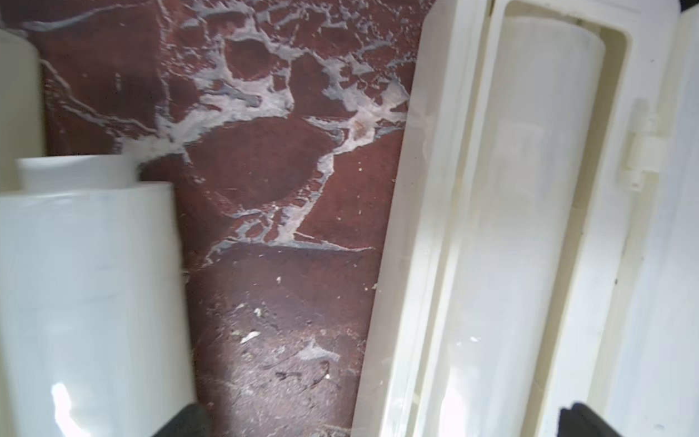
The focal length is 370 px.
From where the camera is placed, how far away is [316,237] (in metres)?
0.219

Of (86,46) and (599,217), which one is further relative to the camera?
(86,46)

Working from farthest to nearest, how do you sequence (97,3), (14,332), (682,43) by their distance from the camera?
(97,3)
(14,332)
(682,43)

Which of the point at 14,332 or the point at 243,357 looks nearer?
the point at 14,332

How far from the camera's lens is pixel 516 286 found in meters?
0.148

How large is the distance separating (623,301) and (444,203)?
8.8cm

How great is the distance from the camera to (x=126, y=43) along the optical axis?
0.200 m

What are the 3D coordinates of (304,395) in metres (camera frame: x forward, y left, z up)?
(0.232, 0.026, -0.099)

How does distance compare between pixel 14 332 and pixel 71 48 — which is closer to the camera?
pixel 14 332

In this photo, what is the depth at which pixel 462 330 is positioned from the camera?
148 millimetres

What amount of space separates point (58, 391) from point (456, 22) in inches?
8.04

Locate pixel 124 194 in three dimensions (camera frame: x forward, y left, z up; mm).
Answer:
(164, 92, 10)

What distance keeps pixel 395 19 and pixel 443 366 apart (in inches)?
6.63

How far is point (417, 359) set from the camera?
0.482ft

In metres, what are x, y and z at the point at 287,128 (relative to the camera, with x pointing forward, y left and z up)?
(0.210, 0.033, 0.047)

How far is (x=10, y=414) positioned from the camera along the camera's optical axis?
0.555 ft

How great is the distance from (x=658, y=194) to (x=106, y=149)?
0.852 feet

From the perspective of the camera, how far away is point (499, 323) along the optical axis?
0.493 ft

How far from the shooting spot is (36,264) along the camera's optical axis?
152 millimetres

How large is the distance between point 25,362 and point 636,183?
0.250 m

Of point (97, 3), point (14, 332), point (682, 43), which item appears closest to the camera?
point (682, 43)

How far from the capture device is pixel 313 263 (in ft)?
0.725

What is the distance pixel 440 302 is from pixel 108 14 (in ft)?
0.680
